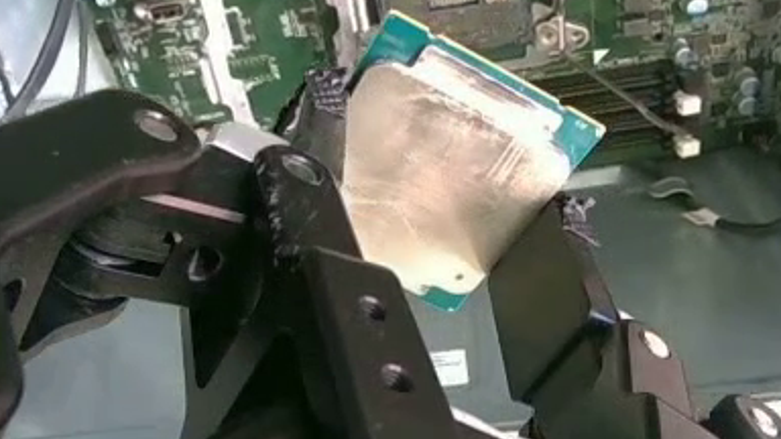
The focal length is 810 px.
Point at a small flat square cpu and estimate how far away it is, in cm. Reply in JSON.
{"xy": [446, 177], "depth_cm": 14.7}
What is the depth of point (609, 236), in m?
0.33
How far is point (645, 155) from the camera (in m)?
0.35
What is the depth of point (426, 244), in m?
0.16
